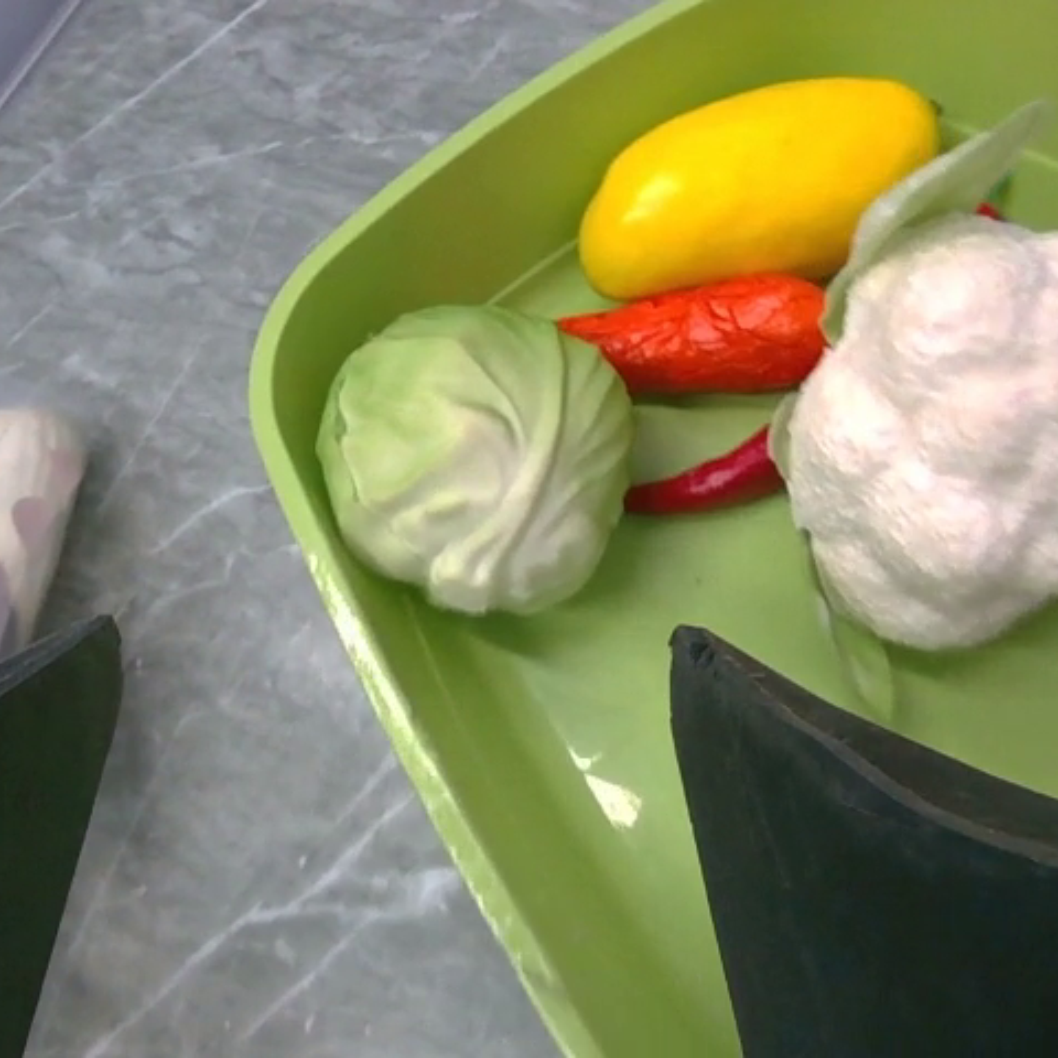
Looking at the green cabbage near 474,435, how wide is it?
That'd be about 3.6 in.
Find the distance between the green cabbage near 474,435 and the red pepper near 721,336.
Around 4.1 in.
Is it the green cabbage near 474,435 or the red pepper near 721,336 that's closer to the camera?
The green cabbage is nearer the lens.
